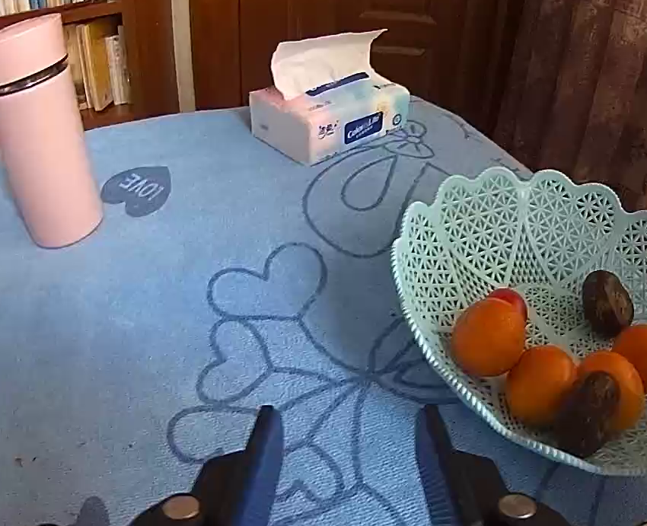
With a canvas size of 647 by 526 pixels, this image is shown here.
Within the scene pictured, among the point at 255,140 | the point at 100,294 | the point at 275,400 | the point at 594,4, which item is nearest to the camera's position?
the point at 275,400

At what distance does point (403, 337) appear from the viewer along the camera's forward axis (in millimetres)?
254

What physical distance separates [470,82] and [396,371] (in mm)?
1080

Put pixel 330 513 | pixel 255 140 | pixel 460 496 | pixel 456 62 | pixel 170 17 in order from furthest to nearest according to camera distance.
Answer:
pixel 456 62, pixel 170 17, pixel 255 140, pixel 330 513, pixel 460 496

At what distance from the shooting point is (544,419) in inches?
7.62

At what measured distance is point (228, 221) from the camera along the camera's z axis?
1.086 feet

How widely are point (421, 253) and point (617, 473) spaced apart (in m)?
0.157

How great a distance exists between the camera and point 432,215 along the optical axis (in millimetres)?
269

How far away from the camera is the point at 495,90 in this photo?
112.2 cm

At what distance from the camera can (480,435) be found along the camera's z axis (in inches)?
8.16

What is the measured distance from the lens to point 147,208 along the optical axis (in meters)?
0.345

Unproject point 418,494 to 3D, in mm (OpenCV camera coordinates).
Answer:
(41, 101, 185)

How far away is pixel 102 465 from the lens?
7.43 inches

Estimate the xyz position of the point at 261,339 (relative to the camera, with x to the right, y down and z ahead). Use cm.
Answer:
(-3.4, 4.1, 25.0)

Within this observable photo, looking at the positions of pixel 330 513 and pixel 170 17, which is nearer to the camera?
pixel 330 513

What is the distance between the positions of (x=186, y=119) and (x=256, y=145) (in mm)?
102

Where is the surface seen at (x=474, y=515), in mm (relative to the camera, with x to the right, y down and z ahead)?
(27, 45, 72)

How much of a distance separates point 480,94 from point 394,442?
1.134 metres

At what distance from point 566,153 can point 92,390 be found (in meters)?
0.873

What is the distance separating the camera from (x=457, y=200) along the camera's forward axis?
28.3 centimetres

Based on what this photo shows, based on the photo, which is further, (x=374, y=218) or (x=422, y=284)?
(x=374, y=218)

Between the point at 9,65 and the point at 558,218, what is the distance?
14.71 inches

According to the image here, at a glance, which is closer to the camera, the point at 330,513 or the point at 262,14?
the point at 330,513
